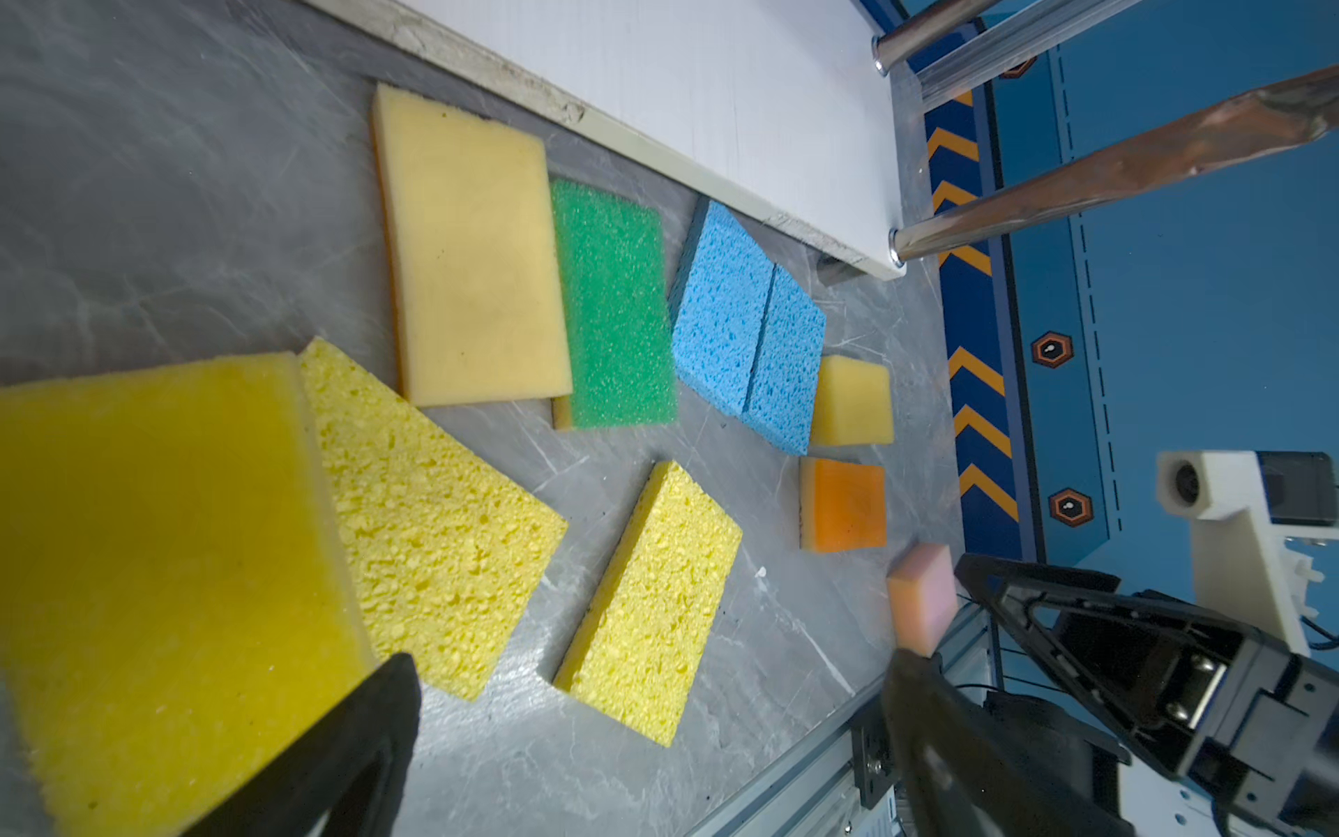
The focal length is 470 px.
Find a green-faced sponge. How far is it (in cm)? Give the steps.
Location: (615, 303)
Endpoints: (605, 193), (625, 425)
Size in pixels = sqrt((625 - 605)^2 + (425 - 193)^2) = 233 px
Physical size: about 11.4 cm
Depth = focal length * physical size / size in pixels = 470 * 11.4 / 233 = 23.0 cm
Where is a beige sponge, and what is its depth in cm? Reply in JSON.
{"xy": [472, 252], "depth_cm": 19.5}
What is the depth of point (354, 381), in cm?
16.7
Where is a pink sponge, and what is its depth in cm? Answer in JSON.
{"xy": [923, 602], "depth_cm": 46.2}
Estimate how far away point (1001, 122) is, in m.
0.68
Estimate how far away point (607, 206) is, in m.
0.25
